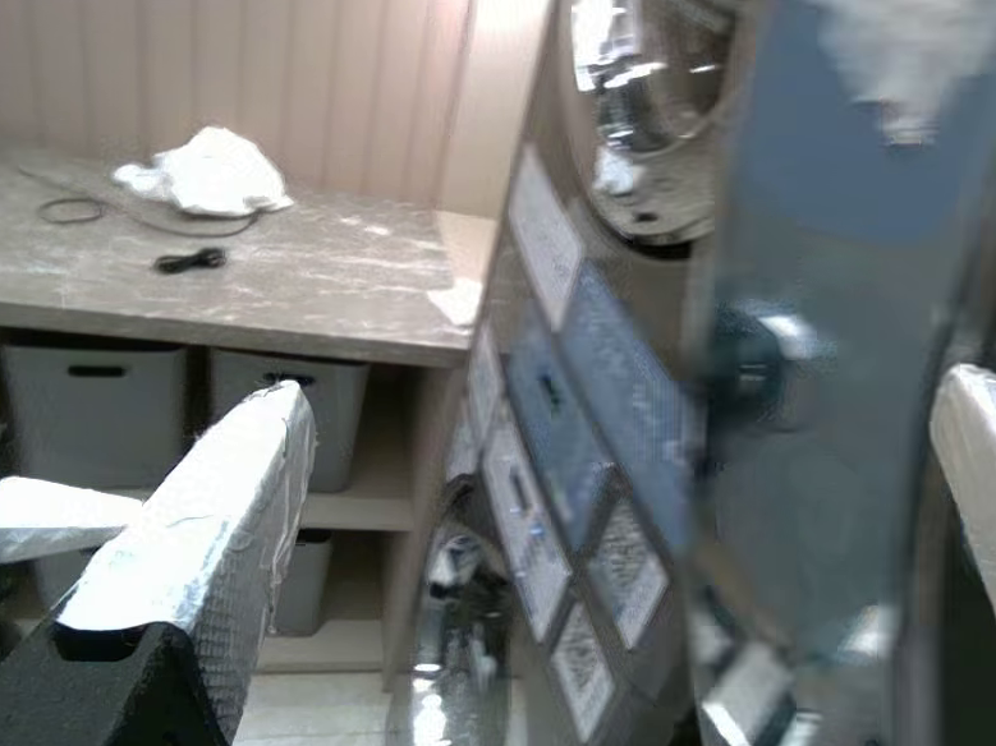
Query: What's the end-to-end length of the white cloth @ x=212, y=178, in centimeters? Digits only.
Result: 27
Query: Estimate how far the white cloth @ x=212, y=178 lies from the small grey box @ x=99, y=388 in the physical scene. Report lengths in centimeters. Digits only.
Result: 41
